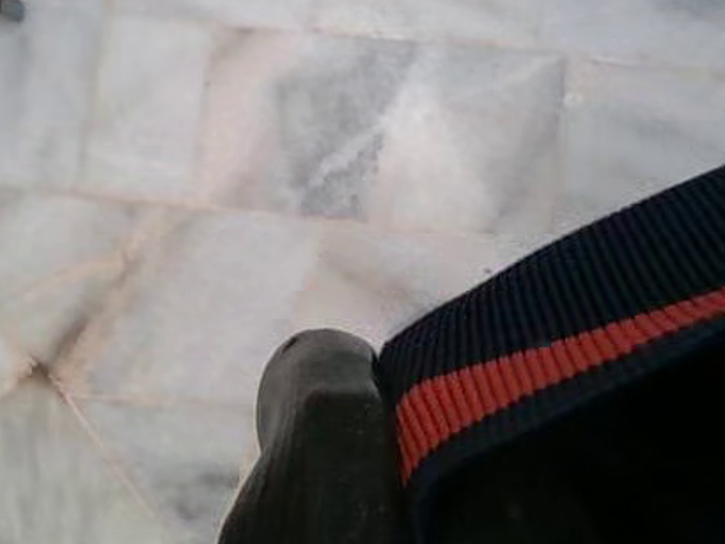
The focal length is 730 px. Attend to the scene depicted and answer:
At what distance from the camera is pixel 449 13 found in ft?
2.85

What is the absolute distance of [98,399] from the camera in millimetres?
730

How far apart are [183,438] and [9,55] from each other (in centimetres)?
52.1

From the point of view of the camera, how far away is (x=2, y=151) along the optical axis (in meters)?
0.82

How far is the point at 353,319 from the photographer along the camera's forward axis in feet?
2.45

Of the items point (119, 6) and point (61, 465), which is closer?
point (61, 465)

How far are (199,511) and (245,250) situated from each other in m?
0.28

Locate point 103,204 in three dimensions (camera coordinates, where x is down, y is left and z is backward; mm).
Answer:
(-76, 293, -798)

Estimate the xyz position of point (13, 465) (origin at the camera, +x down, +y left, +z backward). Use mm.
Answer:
(202, 365, -714)

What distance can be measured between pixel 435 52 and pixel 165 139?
0.33 metres

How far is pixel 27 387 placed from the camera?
0.74 m

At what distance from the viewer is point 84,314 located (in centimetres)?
76.0

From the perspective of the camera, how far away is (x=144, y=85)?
845 millimetres

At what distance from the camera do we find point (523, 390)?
6.1 centimetres

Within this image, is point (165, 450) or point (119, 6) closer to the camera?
point (165, 450)

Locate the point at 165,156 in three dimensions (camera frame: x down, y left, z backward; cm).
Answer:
(-13.1, 22.6, -81.5)

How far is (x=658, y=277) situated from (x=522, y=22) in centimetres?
86.2

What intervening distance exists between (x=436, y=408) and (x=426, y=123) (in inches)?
30.78

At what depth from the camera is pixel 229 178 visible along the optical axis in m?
0.80

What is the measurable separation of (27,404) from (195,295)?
21.3cm
